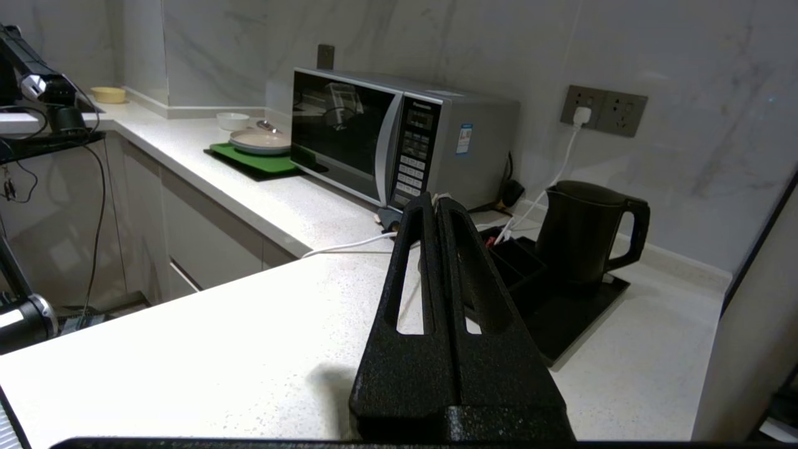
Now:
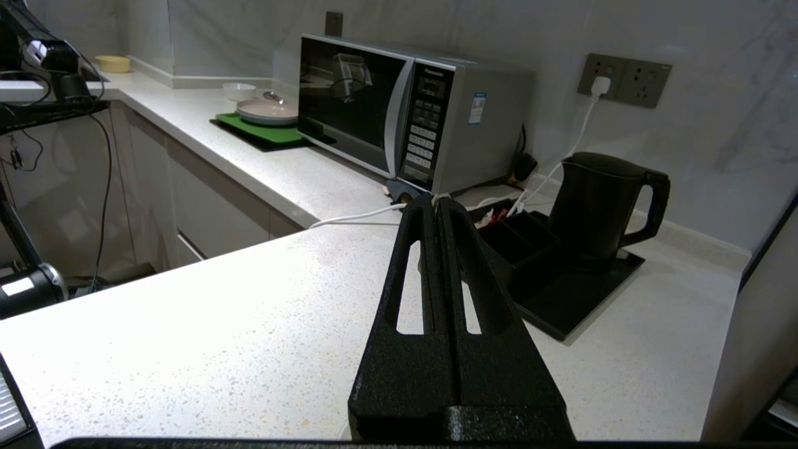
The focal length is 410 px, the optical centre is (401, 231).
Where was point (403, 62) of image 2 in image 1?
[392, 96]
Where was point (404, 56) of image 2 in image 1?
[394, 90]
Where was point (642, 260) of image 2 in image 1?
[627, 284]
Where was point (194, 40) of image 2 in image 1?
[189, 72]
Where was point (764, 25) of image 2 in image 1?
[729, 62]
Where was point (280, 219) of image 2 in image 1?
[274, 248]
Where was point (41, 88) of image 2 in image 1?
[37, 121]
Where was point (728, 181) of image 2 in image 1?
[706, 205]
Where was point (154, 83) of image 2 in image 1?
[149, 114]
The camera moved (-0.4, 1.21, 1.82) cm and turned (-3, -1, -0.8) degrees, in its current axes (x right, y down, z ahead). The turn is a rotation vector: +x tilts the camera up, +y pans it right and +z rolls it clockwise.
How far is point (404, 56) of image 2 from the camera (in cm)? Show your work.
Same point in image 1: (394, 90)
Lens distortion: small
Without the rotation = (394, 90) rotated by (3, 1, 0.8) degrees = (403, 66)
Shift in y = 66 − 56 = 10 px
Pixels from centre = 66 − 231 = -165 px
Depth = (focal length × move down − pixels from centre × move ahead) ÷ shift = (410 × 1.21 − (-165) × 1.82) ÷ 10 = (496.1 − (-300.3)) ÷ 10 = 796.4 ÷ 10 = 79.6 cm
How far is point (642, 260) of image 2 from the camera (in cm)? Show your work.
Same point in image 1: (627, 284)
Lens distortion: small
Without the rotation = (627, 284) rotated by (3, 1, 0.8) degrees = (635, 266)
Shift in x = 635 − 642 = -7 px, too small to triangulate
Depth by eye ≈ 76.7 cm
